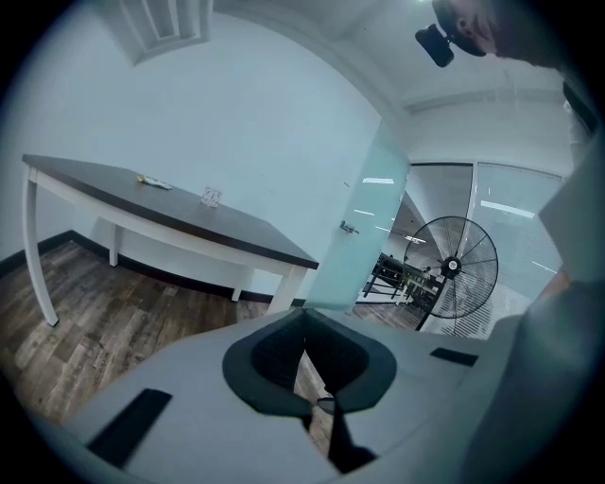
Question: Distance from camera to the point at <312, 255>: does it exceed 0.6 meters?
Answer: Yes

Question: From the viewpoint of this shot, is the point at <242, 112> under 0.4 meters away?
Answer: No

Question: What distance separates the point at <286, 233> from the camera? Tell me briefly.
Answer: About 1.35 meters from the camera.

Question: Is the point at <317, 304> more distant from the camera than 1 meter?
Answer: Yes

